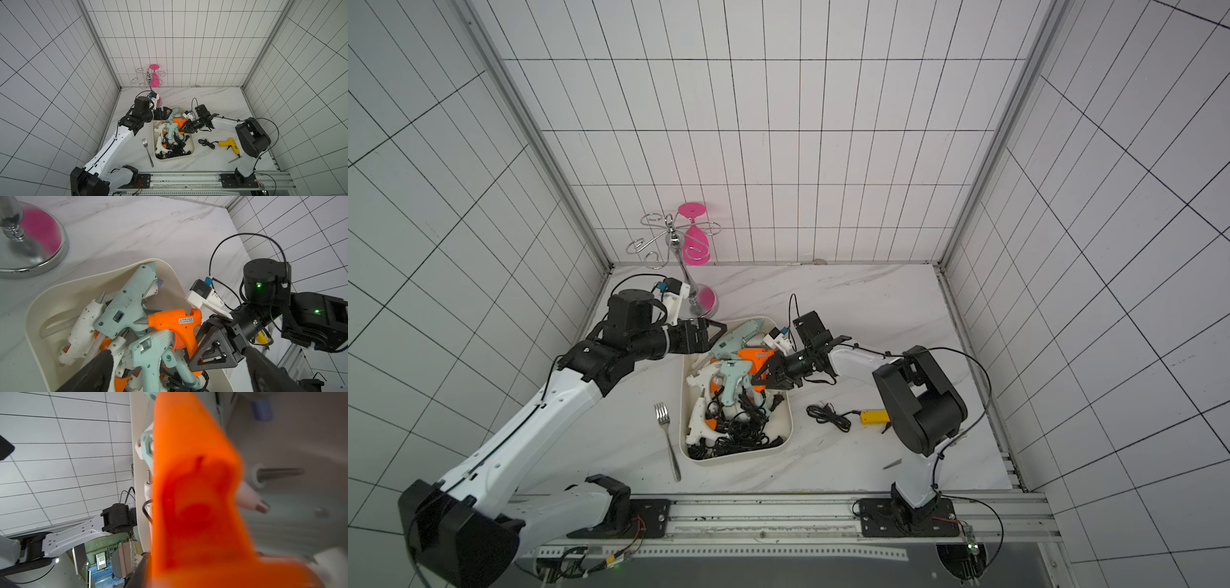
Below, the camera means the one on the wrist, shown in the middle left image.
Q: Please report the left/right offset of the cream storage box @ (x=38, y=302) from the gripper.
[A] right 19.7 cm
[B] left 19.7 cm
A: [B]
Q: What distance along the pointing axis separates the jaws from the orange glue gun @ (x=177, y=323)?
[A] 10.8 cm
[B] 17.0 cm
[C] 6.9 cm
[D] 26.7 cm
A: [A]
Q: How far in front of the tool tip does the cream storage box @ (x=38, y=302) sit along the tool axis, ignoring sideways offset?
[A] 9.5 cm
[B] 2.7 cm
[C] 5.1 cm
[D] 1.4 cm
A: [A]
